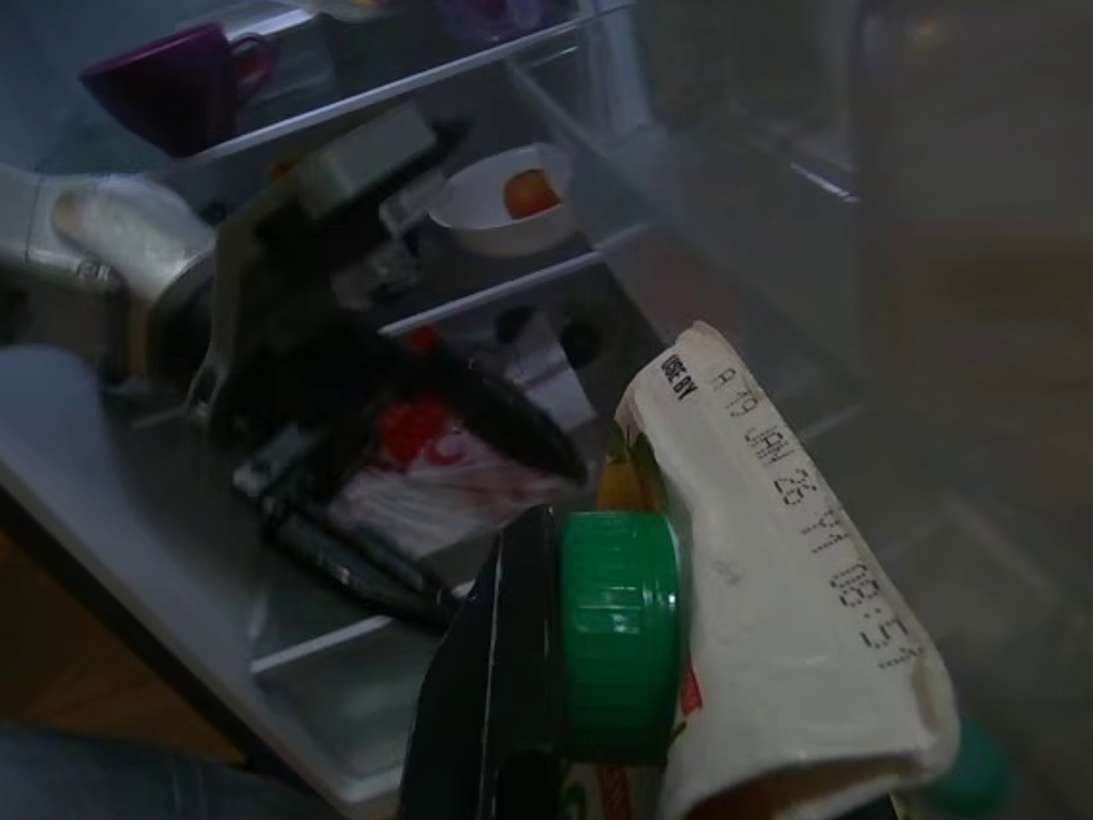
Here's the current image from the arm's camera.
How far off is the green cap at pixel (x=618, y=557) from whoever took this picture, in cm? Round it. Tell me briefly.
The distance between the lens and the green cap at pixel (x=618, y=557) is 8 cm.
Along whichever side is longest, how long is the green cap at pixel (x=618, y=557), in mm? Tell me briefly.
From one end to the other, the green cap at pixel (x=618, y=557) is roughly 24 mm.
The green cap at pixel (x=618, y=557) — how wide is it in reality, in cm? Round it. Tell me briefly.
The physical width of the green cap at pixel (x=618, y=557) comes out to 1 cm.
